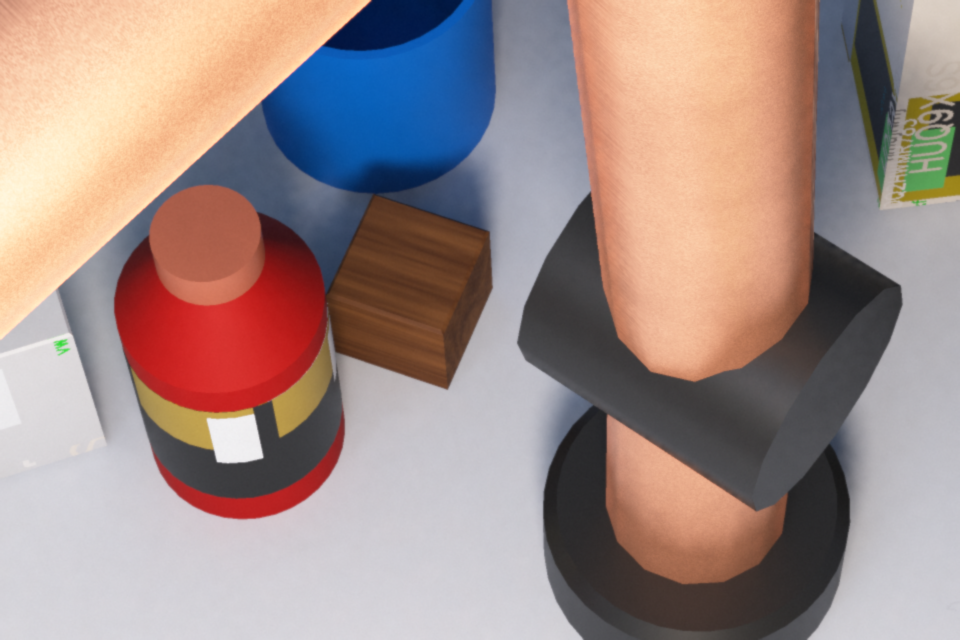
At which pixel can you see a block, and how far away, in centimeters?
[410, 291], 91.8 centimeters

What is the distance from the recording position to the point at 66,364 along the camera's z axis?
2.914 feet

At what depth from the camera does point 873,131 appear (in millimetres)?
962

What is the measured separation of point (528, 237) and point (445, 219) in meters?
0.05

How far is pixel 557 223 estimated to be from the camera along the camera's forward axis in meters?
0.97

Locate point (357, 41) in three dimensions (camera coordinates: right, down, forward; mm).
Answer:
(-39, -90, 1000)

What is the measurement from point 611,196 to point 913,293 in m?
0.29

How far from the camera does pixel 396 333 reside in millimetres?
923

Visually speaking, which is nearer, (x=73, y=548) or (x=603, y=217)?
(x=603, y=217)

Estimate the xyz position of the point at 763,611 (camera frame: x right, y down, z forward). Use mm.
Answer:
(79, 82, 870)

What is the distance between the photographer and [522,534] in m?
0.92

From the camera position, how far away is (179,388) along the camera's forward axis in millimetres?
854

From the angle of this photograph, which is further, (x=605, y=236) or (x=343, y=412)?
(x=343, y=412)

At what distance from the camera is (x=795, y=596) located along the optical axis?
872 mm

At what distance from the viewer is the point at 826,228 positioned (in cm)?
96.7

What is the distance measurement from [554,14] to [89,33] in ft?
1.84

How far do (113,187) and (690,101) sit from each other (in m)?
0.19

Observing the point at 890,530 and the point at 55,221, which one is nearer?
the point at 55,221
